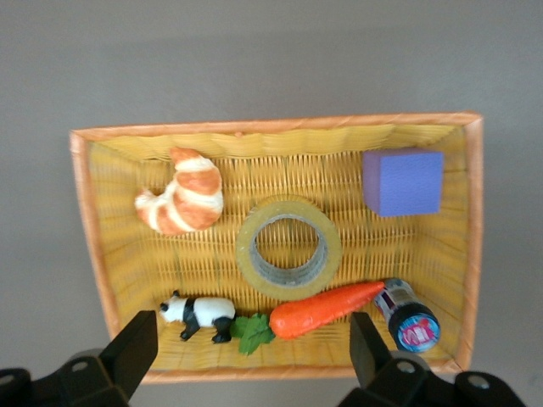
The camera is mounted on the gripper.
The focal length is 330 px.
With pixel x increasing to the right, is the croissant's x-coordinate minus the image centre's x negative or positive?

negative

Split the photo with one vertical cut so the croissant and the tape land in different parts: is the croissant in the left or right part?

left

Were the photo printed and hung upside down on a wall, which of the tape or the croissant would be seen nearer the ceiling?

the tape

